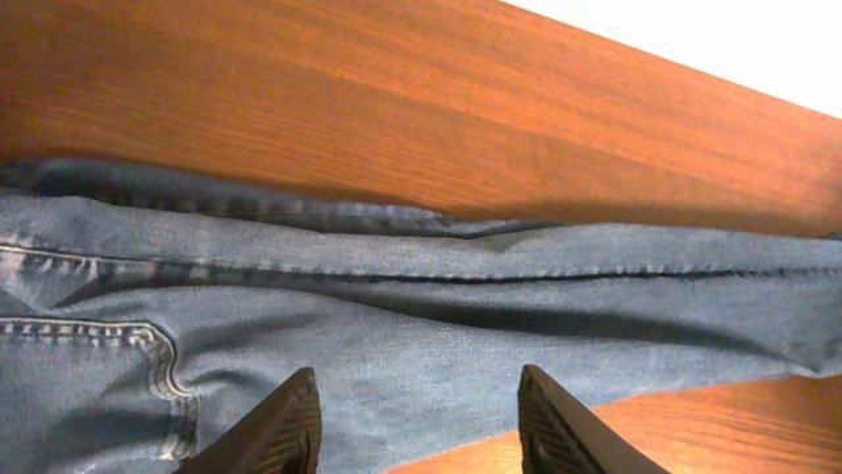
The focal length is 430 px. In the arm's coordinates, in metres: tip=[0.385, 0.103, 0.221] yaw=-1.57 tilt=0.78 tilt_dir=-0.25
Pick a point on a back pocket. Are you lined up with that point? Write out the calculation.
Back pocket: at (92, 383)
Going straight down, the gripper lands at: (346, 375)
Offset right in the picture ≈ -0.148 m
Offset up in the picture ≈ -0.007 m
Picture right, in the arm's axes = (cos(yaw), sin(yaw)) = (cos(-1.57), sin(-1.57)) = (0.001, -1.000)
Picture up, in the arm's axes = (-sin(yaw), cos(yaw)) = (1.000, 0.001)
Move = offset right · picture right + offset up · picture up = -0.148 · (0.001, -1.000) + (-0.007) · (1.000, 0.001) = (-0.007, 0.148) m
Target = tip + move = (0.385, 0.103) + (-0.007, 0.148) = (0.378, 0.251) m
Distance to move = √((-0.007)² + 0.148²) = 0.148 m
Lined up (within 0.02 m)? 0.148 ≥ 0.02, so no
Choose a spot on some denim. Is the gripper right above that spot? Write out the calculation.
Denim: at (434, 303)
Going straight down, the gripper lands at: (346, 375)
Offset right in the picture ≈ 0.065 m
Offset up in the picture ≈ 0.052 m
Picture right, in the arm's axes = (cos(yaw), sin(yaw)) = (cos(-1.57), sin(-1.57)) = (0.001, -1.000)
Picture up, in the arm's axes = (-sin(yaw), cos(yaw)) = (1.000, 0.001)
Move = offset right · picture right + offset up · picture up = 0.065 · (0.001, -1.000) + 0.052 · (1.000, 0.001) = (0.052, -0.065) m
Target = tip + move = (0.385, 0.103) + (0.052, -0.065) = (0.437, 0.038) m
Distance to move = √(0.052² + (-0.065)²) = 0.083 m
Lined up (within 0.02 m)? 0.083 ≥ 0.02, so no
